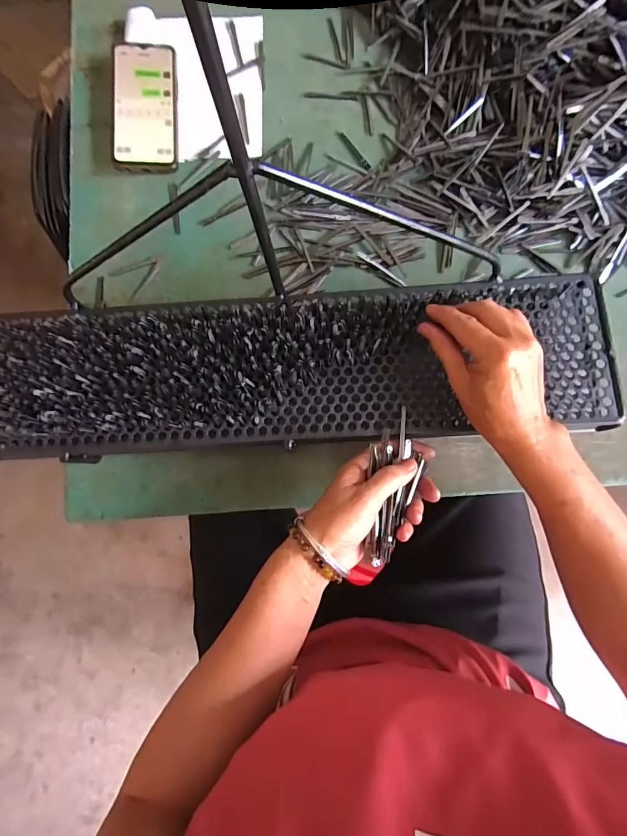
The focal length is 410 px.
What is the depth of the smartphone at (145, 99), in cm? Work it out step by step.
Edges: (145, 44), (145, 169)
True size parallel to the image plane ≈ 15.2 cm
Apparent size = 169 - 44 = 125 px
Distance = focal length * true size / apparent size = 410 * 15.2 / 125 = 49.9 cm
